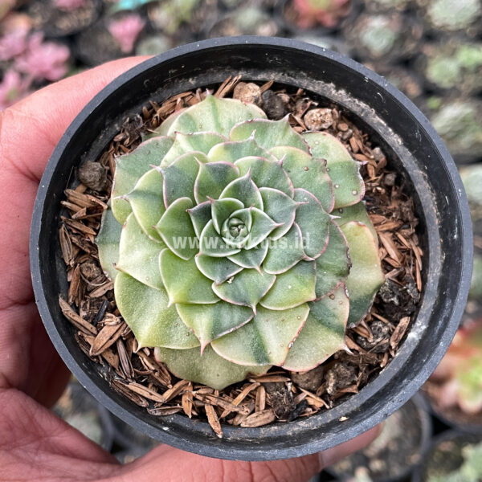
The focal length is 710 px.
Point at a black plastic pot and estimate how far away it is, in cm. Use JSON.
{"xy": [400, 153], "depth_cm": 15.3}
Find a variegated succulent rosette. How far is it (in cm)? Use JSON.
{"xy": [238, 243], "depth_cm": 13.4}
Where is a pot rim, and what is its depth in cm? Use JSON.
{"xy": [280, 428], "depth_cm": 14.5}
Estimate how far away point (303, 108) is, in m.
0.16
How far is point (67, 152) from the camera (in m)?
0.15
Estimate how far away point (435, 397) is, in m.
0.23
